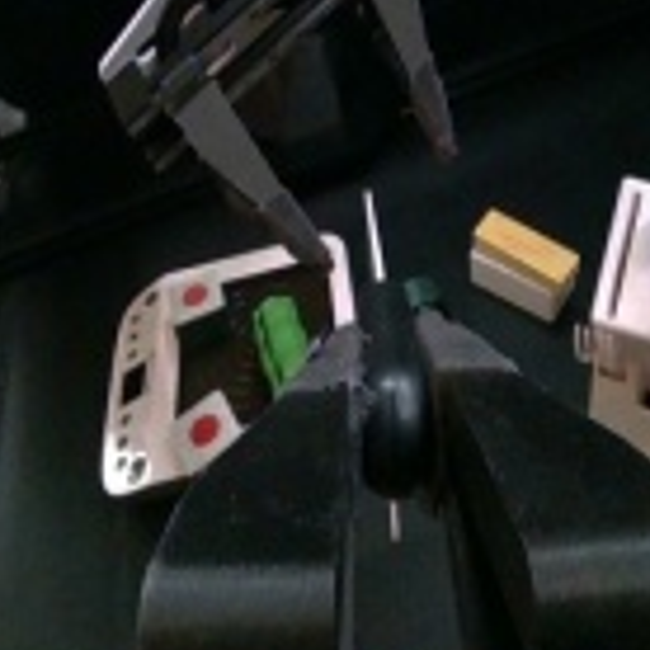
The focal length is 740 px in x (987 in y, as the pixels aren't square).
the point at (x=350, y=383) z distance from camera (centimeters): 11.3
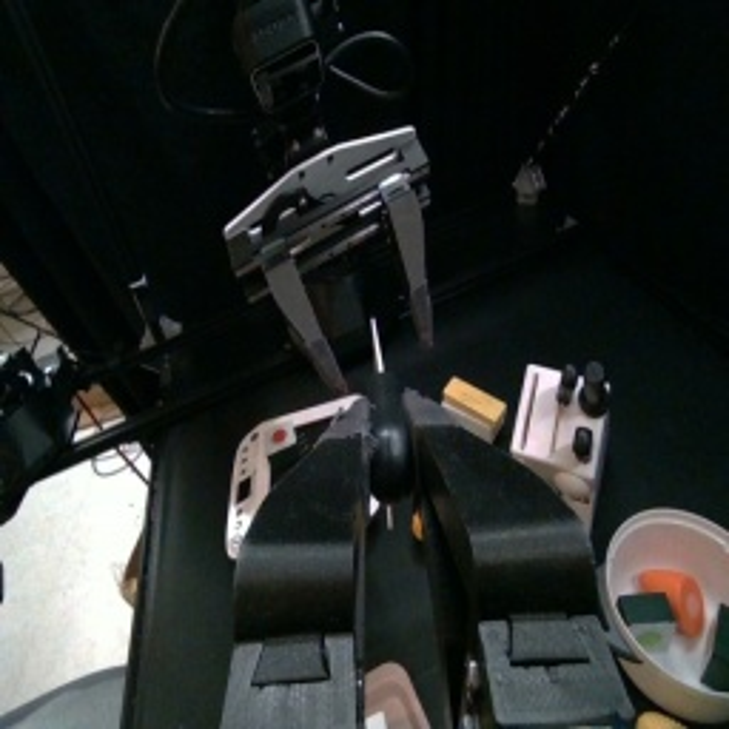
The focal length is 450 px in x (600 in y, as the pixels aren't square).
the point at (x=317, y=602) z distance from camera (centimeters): 7.1
